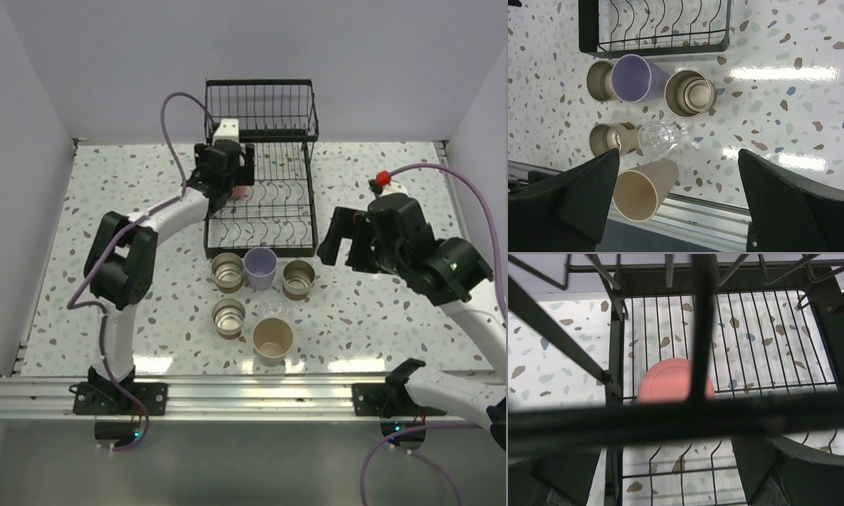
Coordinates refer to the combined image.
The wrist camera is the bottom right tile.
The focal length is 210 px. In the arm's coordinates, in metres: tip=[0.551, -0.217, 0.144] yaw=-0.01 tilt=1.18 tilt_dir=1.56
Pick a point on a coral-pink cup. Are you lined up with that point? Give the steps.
Coral-pink cup: pixel (663, 383)
Going straight down, the gripper lands at: (671, 432)
Offset right in the picture ≈ -0.003 m
Offset up in the picture ≈ 0.020 m
Picture right, in the arm's axes = (cos(yaw), sin(yaw)) = (cos(-0.01), sin(-0.01)) = (1.000, -0.010)
Picture up, in the arm's axes = (-sin(yaw), cos(yaw)) = (0.010, 1.000)
Move = offset right × picture right + offset up × picture up = -0.003 × (1.000, -0.010) + 0.020 × (0.010, 1.000) = (-0.003, 0.020) m
New position = tip + move = (0.551, -0.217) + (-0.003, 0.020) = (0.548, -0.197) m
Distance to move = √((-0.003)² + 0.020²) = 0.02022 m
Lined up (within 0.02 m)? 0.02022 ≥ 0.02, so no
